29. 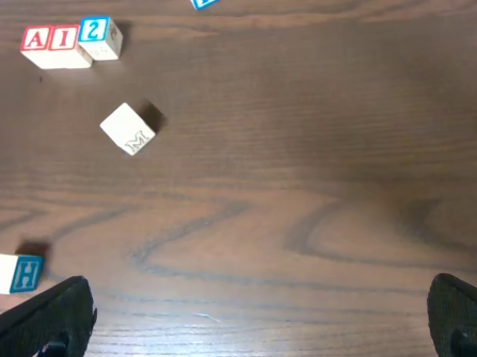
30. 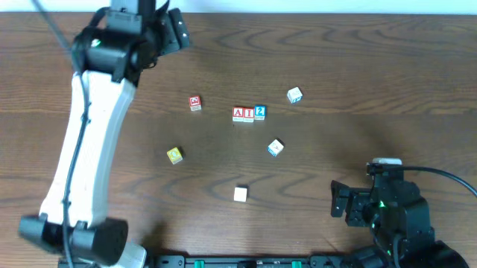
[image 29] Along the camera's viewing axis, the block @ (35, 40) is 34.9 cm out.
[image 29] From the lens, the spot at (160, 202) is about 31.8 cm away.
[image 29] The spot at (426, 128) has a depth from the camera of 29.6 cm.
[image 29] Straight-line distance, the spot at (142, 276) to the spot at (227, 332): 8.6 cm.
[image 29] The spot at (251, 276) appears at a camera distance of 28.8 cm.
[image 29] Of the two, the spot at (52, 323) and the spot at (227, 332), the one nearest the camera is the spot at (52, 323).
